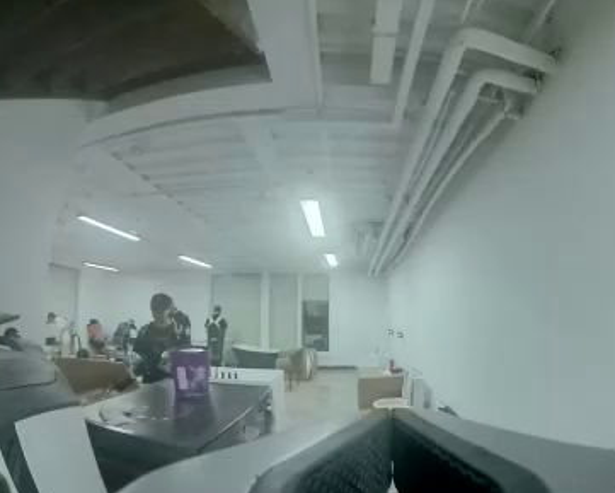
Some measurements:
point 343,190-point 477,140 closer to camera:
point 477,140
point 314,331 depth (meters):
4.95
shallower of point 474,157 and point 430,333:
point 474,157
depth to point 280,99 (meters):
1.47
d(point 474,157, point 280,99) (meters):
1.36
